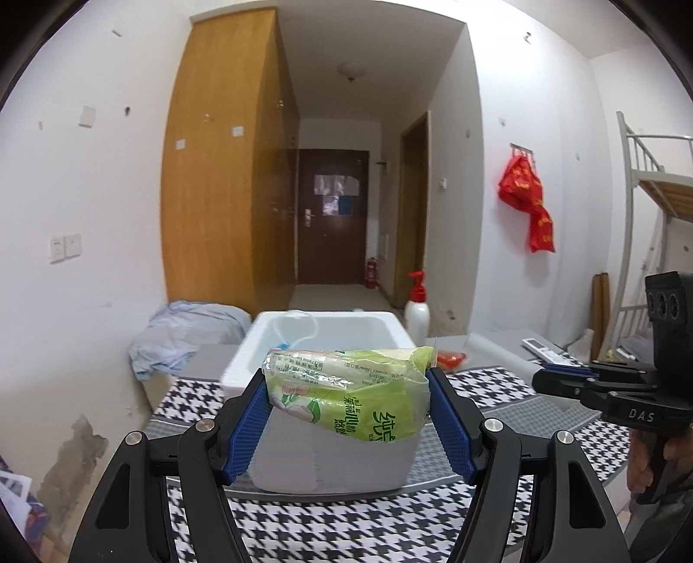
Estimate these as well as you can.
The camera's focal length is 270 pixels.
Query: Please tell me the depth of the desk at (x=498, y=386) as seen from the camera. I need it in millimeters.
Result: Around 442 mm
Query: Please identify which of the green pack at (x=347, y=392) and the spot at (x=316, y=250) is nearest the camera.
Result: The green pack at (x=347, y=392)
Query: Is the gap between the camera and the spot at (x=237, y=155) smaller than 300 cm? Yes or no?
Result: Yes
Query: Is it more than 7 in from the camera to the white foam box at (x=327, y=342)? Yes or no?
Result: Yes
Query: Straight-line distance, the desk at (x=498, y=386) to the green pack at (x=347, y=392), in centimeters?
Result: Around 46.6 cm
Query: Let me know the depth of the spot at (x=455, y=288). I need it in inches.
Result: Around 66.5 in
